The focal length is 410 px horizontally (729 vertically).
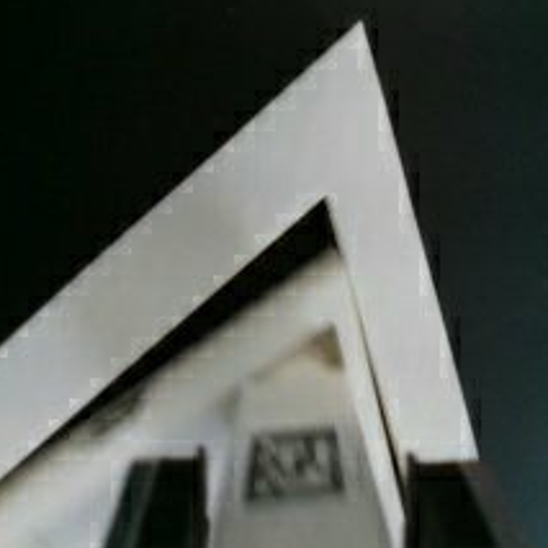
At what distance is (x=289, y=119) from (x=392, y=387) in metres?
0.053

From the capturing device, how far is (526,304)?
5.54 inches

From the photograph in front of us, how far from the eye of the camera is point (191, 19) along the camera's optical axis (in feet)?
0.461

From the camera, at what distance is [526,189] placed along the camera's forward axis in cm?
13.8

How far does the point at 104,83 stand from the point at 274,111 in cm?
6.7

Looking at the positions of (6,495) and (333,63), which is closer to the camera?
(333,63)

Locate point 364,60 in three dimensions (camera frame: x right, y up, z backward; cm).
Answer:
(2.5, 3.3, -11.3)

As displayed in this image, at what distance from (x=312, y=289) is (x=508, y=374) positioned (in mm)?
79

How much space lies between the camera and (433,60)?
0.136m

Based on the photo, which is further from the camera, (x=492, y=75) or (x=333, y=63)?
(x=492, y=75)

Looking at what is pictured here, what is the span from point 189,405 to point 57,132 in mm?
85

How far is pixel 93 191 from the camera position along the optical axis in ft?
0.481

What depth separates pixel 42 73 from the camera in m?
0.145

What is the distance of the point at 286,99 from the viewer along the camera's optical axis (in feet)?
0.375

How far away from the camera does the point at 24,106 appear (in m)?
0.146

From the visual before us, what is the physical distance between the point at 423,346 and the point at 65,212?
0.124 metres

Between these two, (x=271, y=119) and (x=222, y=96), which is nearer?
(x=271, y=119)

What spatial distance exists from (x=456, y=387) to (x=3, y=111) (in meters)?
0.160

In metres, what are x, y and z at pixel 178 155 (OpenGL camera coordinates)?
(-0.034, 0.024, -0.144)

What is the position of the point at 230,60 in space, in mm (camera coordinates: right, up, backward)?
(-15, 42, -141)

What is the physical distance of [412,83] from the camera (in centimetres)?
13.7
